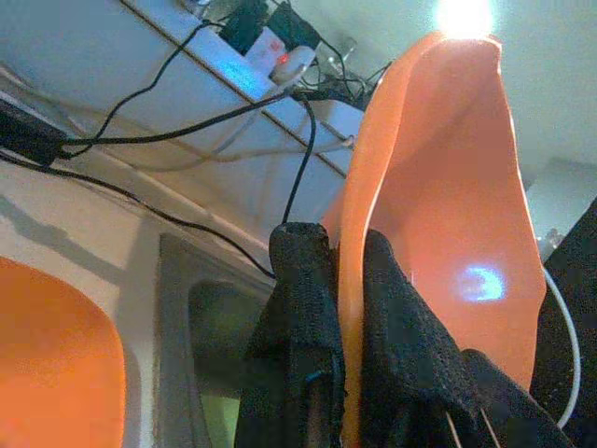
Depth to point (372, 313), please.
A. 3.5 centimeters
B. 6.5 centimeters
B
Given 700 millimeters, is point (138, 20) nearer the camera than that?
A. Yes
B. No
A
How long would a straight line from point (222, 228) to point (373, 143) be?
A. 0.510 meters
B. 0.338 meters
A
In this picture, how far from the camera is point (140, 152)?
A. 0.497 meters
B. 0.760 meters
A
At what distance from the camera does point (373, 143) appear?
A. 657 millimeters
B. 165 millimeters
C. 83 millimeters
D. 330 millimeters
C
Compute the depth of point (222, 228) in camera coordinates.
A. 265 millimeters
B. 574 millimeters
B
